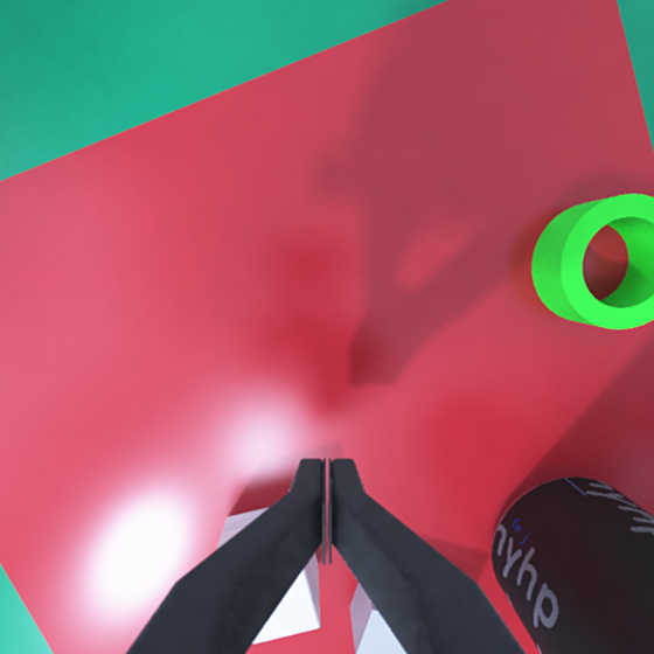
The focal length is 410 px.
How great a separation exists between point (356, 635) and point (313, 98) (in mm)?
208

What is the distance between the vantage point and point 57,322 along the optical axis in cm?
15.8

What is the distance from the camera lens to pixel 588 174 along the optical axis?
0.158 m

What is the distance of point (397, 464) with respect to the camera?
173mm

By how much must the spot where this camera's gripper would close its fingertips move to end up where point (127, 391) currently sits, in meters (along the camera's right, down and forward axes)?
(-0.079, -0.025, 0.030)

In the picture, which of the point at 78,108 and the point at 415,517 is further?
the point at 415,517

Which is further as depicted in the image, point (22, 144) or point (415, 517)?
point (415, 517)

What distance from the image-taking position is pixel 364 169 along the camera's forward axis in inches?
6.07

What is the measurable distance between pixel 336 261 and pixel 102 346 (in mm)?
97

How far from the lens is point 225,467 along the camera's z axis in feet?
0.556

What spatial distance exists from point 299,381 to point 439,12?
146 millimetres

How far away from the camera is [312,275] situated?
159mm

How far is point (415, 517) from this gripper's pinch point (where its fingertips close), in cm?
6.6

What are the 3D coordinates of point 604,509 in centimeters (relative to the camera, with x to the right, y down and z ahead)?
(10.1, 6.6, 14.9)

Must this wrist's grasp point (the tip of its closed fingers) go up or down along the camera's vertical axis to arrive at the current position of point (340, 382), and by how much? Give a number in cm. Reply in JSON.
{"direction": "up", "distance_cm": 2.8}

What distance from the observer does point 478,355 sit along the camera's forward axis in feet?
0.548

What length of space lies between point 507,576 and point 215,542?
12.0cm

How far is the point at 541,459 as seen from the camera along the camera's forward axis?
0.175 metres

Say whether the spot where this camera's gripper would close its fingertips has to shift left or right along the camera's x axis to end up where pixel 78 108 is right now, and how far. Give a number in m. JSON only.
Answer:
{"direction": "left", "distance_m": 0.089}

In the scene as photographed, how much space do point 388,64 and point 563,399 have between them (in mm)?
149

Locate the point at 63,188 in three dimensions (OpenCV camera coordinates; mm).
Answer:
(-97, -51, 151)

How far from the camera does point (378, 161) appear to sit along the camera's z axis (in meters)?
0.154

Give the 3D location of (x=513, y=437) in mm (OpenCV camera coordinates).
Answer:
(79, 47, 173)
